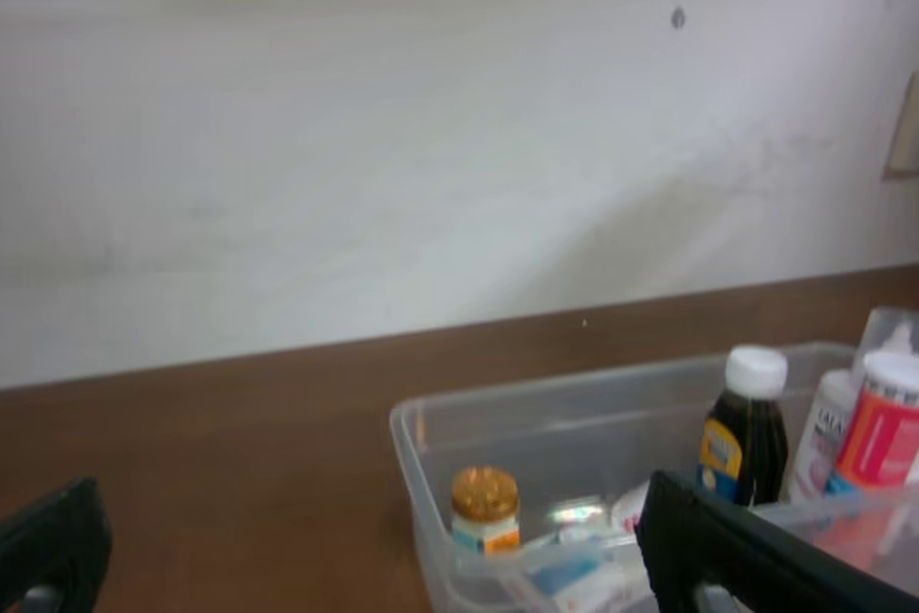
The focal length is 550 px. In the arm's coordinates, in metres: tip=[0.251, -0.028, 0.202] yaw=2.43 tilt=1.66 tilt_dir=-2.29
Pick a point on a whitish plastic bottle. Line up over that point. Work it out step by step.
Whitish plastic bottle: pixel (841, 382)
Going straight down, the gripper lands: below the picture
Gap right in the picture ≈ 0.272 m
Gap up in the picture ≈ 0.214 m
Picture right, in the arm's axes = (cos(yaw), sin(yaw)) = (cos(2.43), sin(2.43)) = (-0.757, 0.653)
Picture up, in the arm's axes = (-sin(yaw), cos(yaw)) = (-0.653, -0.757)
Move = gap right × picture right + gap up × picture up = 0.272 × (-0.757, 0.653) + 0.214 × (-0.653, -0.757) = (-0.346, 0.016) m
Goal = tip + move = (0.251, -0.028) + (-0.346, 0.016) = (-0.095, -0.012) m
Length of the move = √((-0.346)² + 0.016²) = 0.346 m
Lined up to begin with (within 0.02 m)? 0.346 ≥ 0.02, so no
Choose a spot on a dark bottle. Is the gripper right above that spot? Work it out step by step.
Dark bottle: pixel (742, 448)
Going straight down, the gripper lands: below the picture
Gap right in the picture ≈ 0.214 m
Gap up in the picture ≈ 0.205 m
Picture right, in the arm's axes = (cos(yaw), sin(yaw)) = (cos(2.43), sin(2.43)) = (-0.757, 0.653)
Picture up, in the arm's axes = (-sin(yaw), cos(yaw)) = (-0.653, -0.757)
Move = gap right × picture right + gap up × picture up = 0.214 × (-0.757, 0.653) + 0.205 × (-0.653, -0.757) = (-0.296, -0.015) m
Goal = tip + move = (0.251, -0.028) + (-0.296, -0.015) = (-0.045, -0.043) m
Length of the move = √((-0.296)² + (-0.015)²) = 0.296 m
Lined up (within 0.02 m)? 0.296 ≥ 0.02, so no
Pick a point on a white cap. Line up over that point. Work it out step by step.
White cap: pixel (758, 363)
Going straight down, the gripper lands: below the picture
Gap right in the picture ≈ 0.219 m
Gap up in the picture ≈ 0.213 m
Picture right, in the arm's axes = (cos(yaw), sin(yaw)) = (cos(2.43), sin(2.43)) = (-0.757, 0.653)
Picture up, in the arm's axes = (-sin(yaw), cos(yaw)) = (-0.653, -0.757)
Move = gap right × picture right + gap up × picture up = 0.219 × (-0.757, 0.653) + 0.213 × (-0.653, -0.757) = (-0.305, -0.018) m
Goal = tip + move = (0.251, -0.028) + (-0.305, -0.018) = (-0.054, -0.046) m
Length of the move = √((-0.305)² + (-0.018)²) = 0.306 m
Lined up to begin with (within 0.02 m)? 0.306 ≥ 0.02, so no
